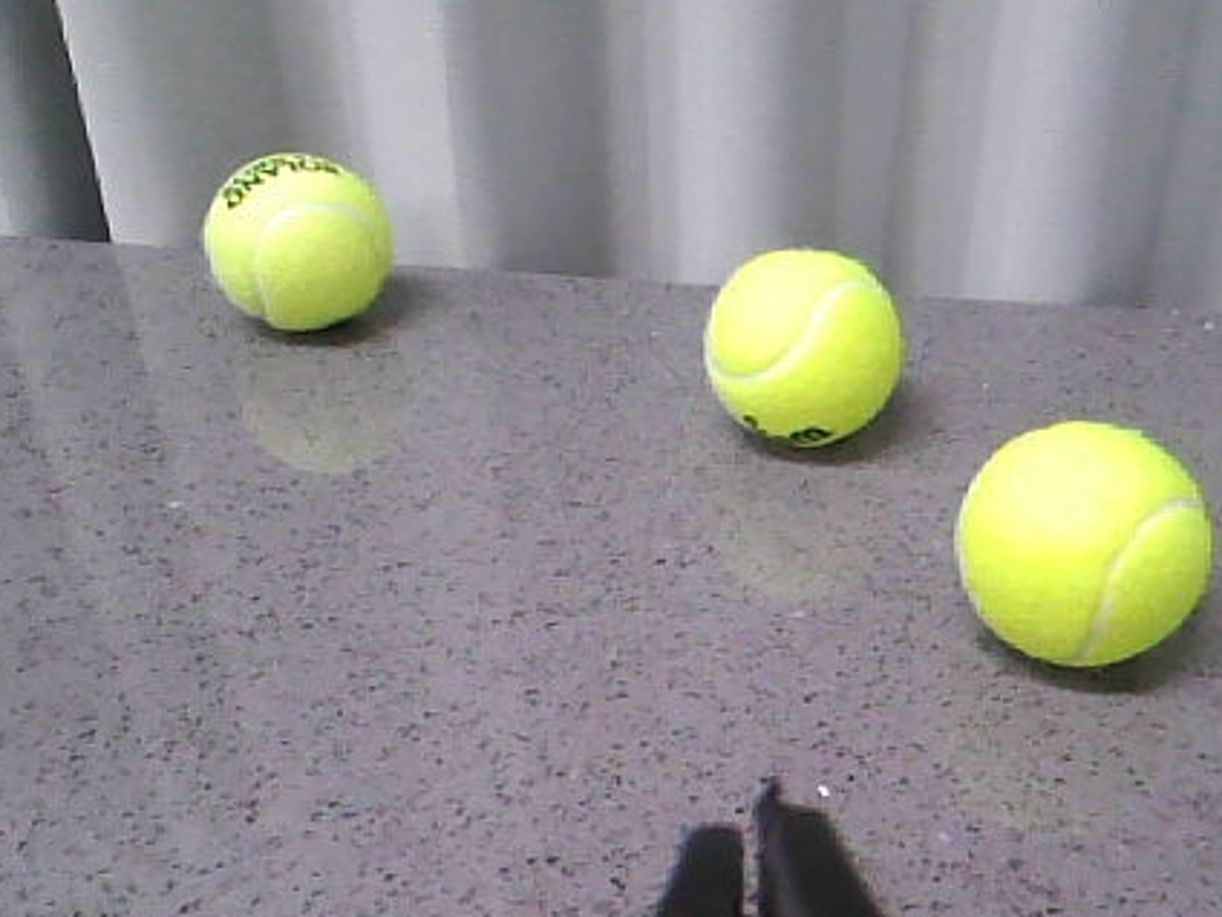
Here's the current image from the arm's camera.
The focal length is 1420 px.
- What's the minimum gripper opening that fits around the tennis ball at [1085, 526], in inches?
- 2.5 in.
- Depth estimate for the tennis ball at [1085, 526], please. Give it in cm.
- 36.0 cm.
